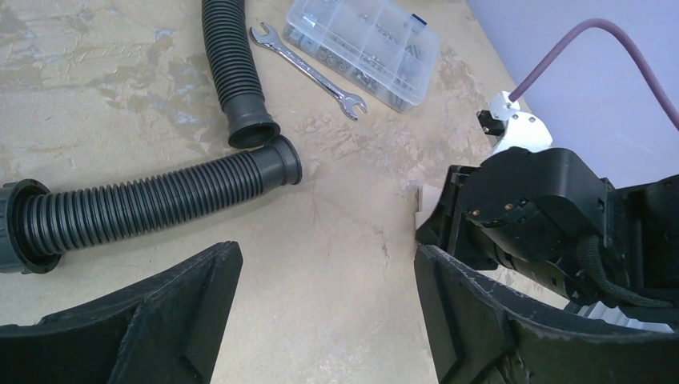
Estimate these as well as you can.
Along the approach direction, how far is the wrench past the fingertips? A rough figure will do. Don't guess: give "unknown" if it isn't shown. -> 326 mm
